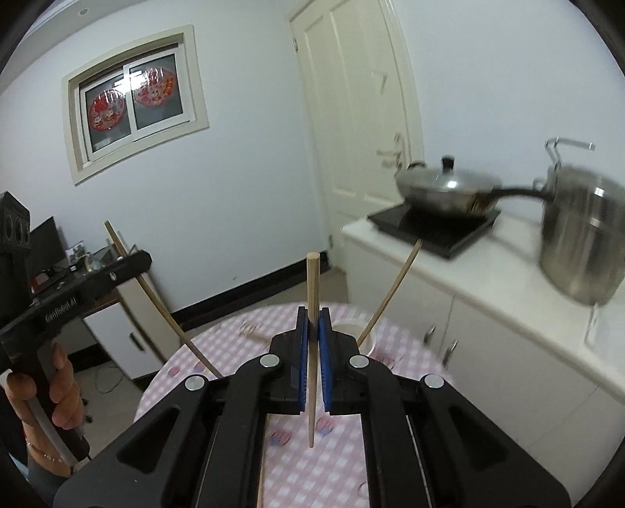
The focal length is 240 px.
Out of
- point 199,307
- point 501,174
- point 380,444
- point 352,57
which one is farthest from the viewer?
point 199,307

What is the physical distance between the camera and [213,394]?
0.220ft

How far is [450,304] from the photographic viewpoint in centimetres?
42.3

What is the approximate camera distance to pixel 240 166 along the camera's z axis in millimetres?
1498

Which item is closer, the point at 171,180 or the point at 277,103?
the point at 171,180

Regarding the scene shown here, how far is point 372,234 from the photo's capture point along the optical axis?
0.655m

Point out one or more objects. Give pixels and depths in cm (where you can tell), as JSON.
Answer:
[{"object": "steel pot", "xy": [582, 242]}, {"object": "pink cup", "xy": [350, 326], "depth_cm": 32.7}, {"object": "chopstick", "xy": [395, 289]}, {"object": "black hob", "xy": [434, 223], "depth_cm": 55.9}, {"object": "lidded wok", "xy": [445, 184], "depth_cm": 49.5}, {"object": "white counter", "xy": [488, 281], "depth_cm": 38.2}]

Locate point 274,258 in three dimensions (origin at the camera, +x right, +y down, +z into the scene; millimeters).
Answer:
(-283, 27, 1861)

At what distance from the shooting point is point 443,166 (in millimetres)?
564

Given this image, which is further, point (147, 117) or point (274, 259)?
point (274, 259)

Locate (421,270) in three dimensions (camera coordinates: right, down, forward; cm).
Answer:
(23.3, 3.2, 47.6)

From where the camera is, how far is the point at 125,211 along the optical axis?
1.226 m

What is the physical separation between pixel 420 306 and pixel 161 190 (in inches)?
61.27

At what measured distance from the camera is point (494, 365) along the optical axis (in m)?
0.335

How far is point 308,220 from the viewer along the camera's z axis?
73.69 inches

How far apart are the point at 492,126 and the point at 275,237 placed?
5.082ft

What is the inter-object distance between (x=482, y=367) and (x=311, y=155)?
165.1 cm

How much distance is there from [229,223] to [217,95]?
90.1cm
